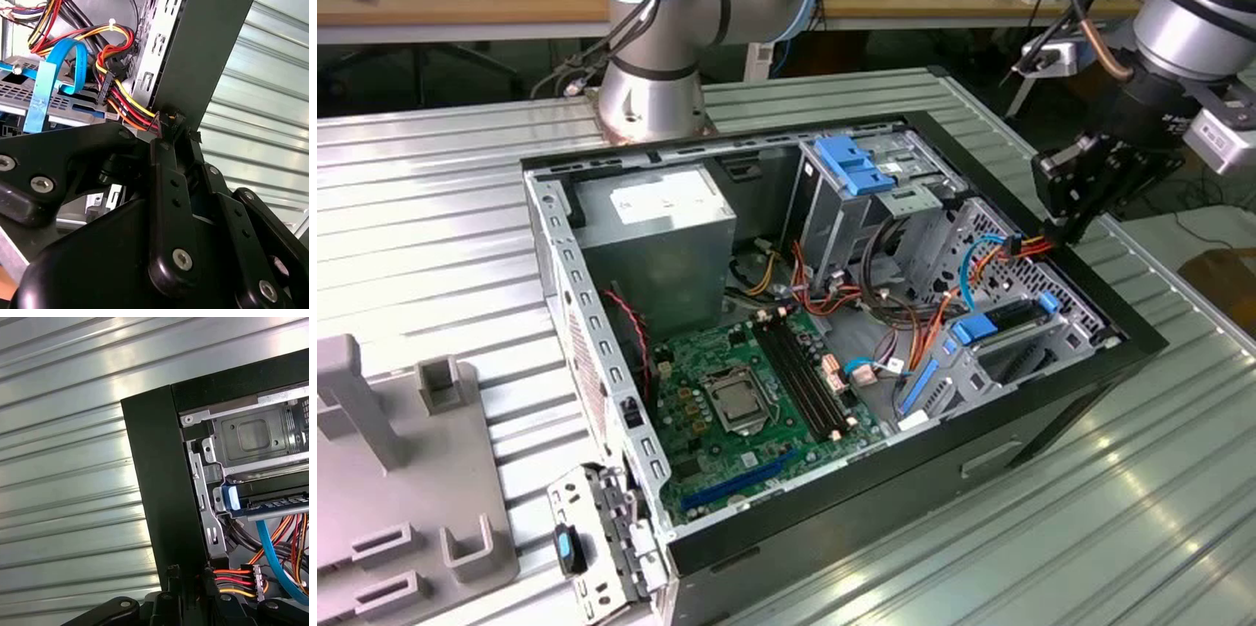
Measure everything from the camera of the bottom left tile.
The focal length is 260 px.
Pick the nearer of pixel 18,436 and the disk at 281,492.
The disk at 281,492
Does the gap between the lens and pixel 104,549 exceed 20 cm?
Yes
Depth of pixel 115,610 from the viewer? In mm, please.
Roughly 96 mm
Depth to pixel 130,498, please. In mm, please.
Roughly 366 mm
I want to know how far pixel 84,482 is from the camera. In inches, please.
Roughly 14.9 in
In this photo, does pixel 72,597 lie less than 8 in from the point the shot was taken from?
No
